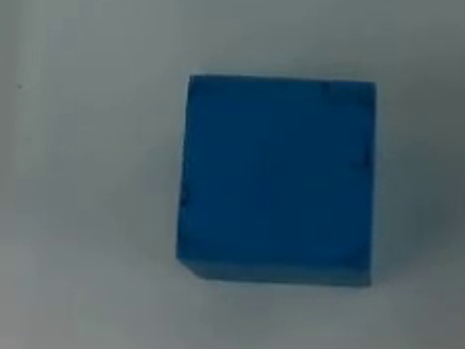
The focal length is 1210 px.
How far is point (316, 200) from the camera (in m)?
0.310
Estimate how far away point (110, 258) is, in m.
0.362
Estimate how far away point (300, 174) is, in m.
0.312
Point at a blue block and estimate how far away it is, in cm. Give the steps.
Location: (278, 178)
Opposite edges: (180, 176), (373, 184)
Apparent size = √((373 − 180)² + (184 − 176)²) = 193 px
Physical size ≈ 5.0 cm
Depth = focal length × physical size / apparent size = 1210 × 5.0 / 193 = 31.3 cm
